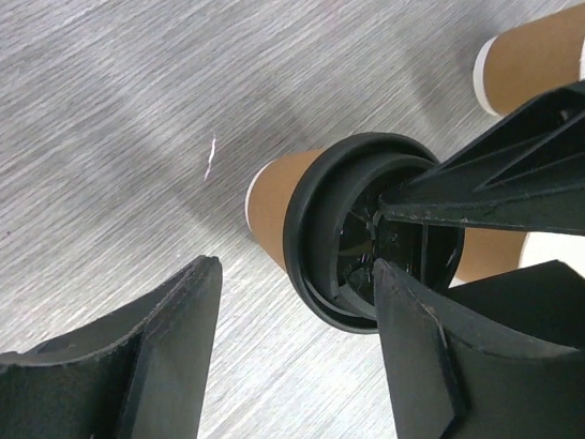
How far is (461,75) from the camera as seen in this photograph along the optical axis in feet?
1.01

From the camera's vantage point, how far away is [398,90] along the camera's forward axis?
286 mm

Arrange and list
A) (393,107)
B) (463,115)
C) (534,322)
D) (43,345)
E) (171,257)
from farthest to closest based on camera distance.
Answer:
(463,115) > (393,107) > (171,257) > (534,322) > (43,345)

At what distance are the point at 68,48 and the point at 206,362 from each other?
0.16 meters

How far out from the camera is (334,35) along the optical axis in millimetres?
258

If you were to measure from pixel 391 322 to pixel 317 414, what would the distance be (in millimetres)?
221

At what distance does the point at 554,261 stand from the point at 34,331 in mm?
252

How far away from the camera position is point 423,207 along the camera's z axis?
0.481 feet

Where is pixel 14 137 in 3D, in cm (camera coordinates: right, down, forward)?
(-12.9, -3.8, 19.7)

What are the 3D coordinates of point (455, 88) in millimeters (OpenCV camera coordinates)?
(122, -98, 308)

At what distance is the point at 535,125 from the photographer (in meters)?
0.15

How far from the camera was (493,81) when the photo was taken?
29.7 centimetres

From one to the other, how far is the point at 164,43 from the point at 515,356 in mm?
215

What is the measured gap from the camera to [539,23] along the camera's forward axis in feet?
0.89

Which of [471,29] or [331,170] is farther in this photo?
[471,29]

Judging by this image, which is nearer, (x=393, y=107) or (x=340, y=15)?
(x=340, y=15)

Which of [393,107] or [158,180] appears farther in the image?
[393,107]

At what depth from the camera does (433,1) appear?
286 millimetres

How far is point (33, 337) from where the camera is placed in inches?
8.48

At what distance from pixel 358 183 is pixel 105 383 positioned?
0.11m

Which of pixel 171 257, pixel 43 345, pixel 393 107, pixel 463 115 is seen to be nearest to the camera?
pixel 43 345

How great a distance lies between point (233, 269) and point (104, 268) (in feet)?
0.23

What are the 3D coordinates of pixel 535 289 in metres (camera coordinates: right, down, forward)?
(0.102, 0.029, 0.172)
